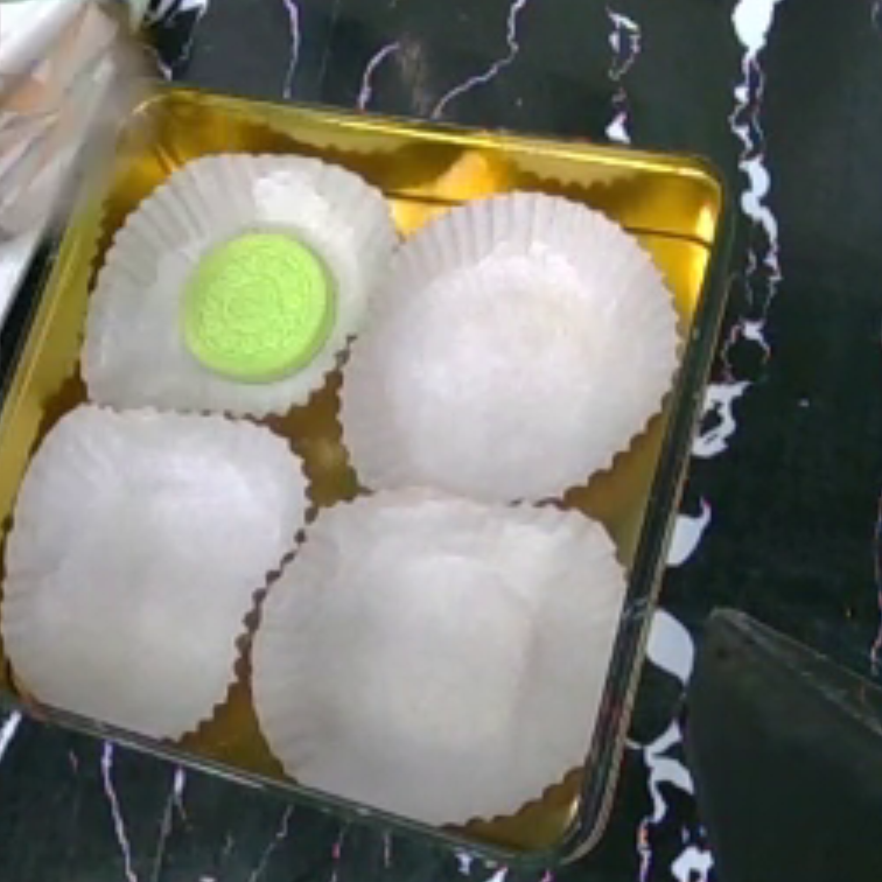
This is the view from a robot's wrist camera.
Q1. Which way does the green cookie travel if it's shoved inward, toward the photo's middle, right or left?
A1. Right

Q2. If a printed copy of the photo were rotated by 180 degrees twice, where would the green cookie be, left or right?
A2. Left

